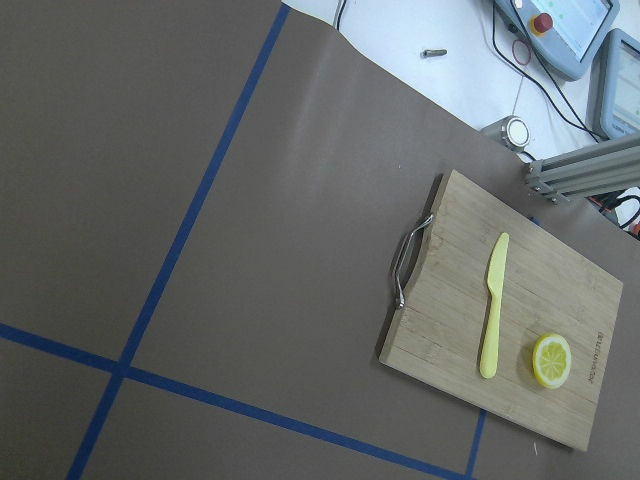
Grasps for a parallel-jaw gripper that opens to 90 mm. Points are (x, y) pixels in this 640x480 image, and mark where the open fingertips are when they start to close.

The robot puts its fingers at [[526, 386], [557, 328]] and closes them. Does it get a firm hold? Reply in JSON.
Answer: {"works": true}

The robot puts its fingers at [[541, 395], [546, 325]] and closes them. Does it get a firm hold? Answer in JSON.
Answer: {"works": true}

